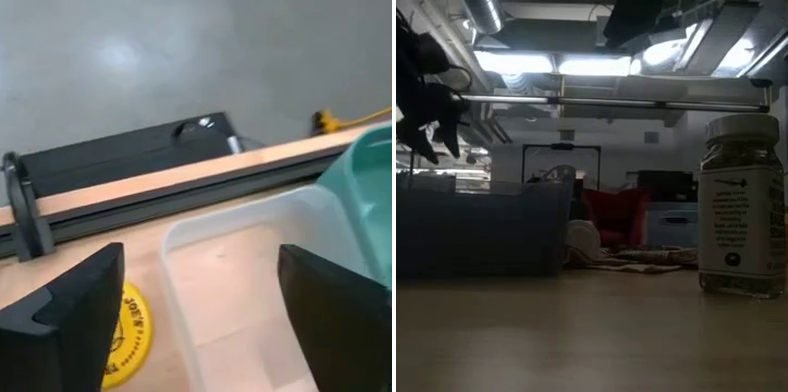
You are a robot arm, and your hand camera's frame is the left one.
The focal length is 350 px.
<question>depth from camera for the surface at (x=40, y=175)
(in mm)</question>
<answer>It's roughly 585 millimeters from the lens.</answer>
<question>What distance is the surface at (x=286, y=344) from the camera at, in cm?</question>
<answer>Close to 28 centimeters.</answer>
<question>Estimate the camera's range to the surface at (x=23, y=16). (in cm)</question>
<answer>I'd say 123 centimeters.</answer>
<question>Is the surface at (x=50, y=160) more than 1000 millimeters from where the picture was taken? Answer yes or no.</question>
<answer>no</answer>
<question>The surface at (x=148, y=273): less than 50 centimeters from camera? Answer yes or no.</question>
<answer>yes</answer>
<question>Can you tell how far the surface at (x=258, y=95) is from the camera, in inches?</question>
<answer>55 inches.</answer>
